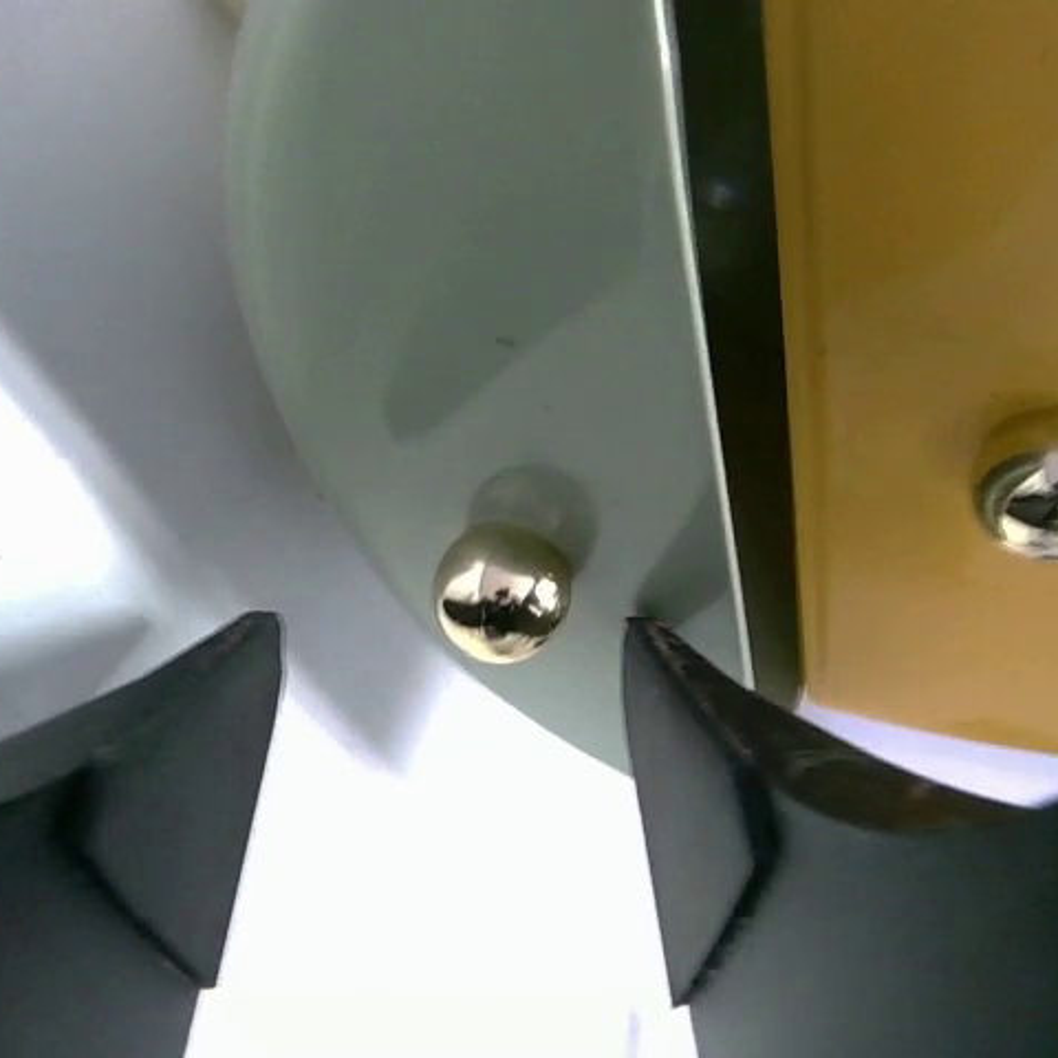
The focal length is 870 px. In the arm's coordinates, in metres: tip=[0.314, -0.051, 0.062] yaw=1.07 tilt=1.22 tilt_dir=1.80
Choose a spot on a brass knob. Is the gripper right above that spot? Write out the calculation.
Brass knob: at (503, 583)
Going straight down, the gripper lands at: (448, 634)
Gap right in the picture ≈ 0.001 m
Gap up in the picture ≈ 0.011 m
Picture right, in the arm's axes = (cos(yaw), sin(yaw)) = (cos(1.07), sin(1.07)) = (0.480, 0.877)
Picture up, in the arm's axes = (-sin(yaw), cos(yaw)) = (-0.877, 0.480)
Move = gap right * picture right + gap up * picture up = 0.001 * (0.480, 0.877) + 0.011 * (-0.877, 0.480) = (-0.009, 0.006) m
Goal = tip + move = (0.314, -0.051) + (-0.009, 0.006) = (0.305, -0.045) m
Distance to move = sqrt((-0.009)^2 + 0.006^2) = 0.011 m
Lined up (within 0.02 m)? 0.011 < 0.02, so yes
